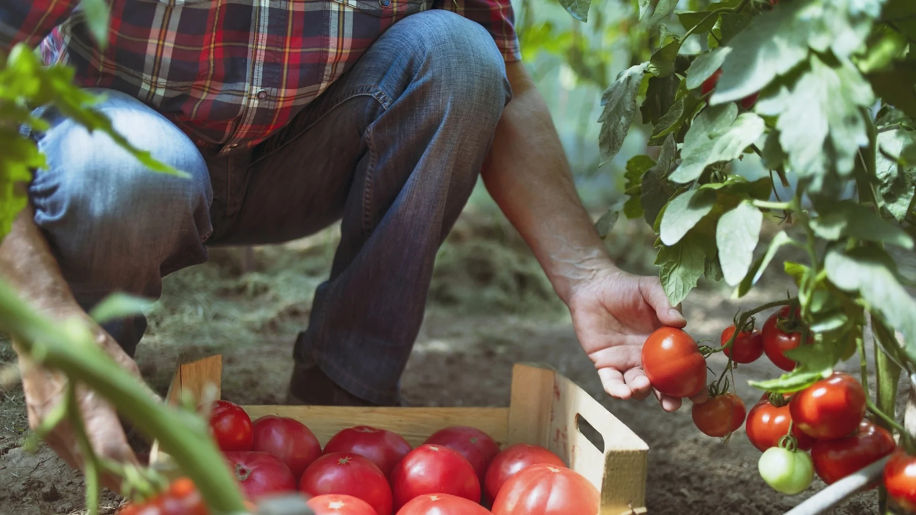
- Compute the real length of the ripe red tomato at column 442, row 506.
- 0.08 meters
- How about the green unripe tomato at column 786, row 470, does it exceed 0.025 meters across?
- yes
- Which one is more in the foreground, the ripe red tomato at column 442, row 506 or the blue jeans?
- the ripe red tomato
